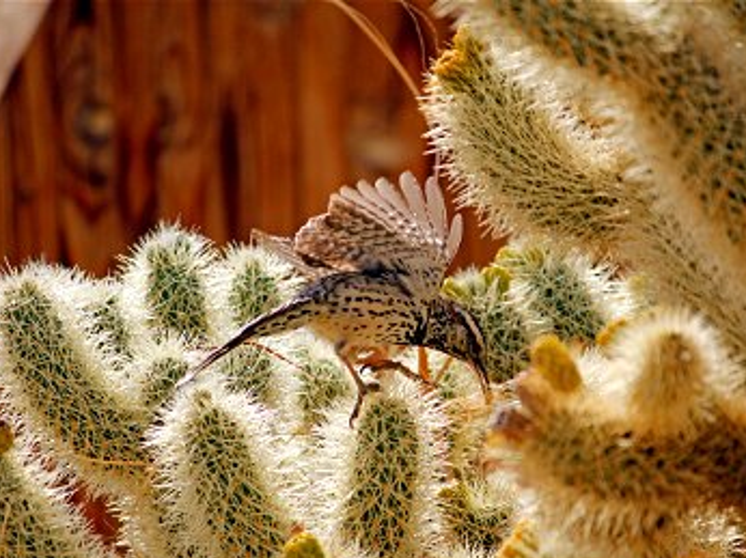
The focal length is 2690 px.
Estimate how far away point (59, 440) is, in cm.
145.0
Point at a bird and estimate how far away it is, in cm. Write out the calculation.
Position in the image: (371, 281)
Endpoints: (180, 382), (456, 253)
Apparent size = sqrt((456 - 180)^2 + (382 - 253)^2) = 305 px
Real size: about 15.5 cm
Depth = focal length * real size / apparent size = 2690 * 15.5 / 305 = 136.7 cm
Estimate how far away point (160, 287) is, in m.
1.557
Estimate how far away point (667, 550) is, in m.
1.171
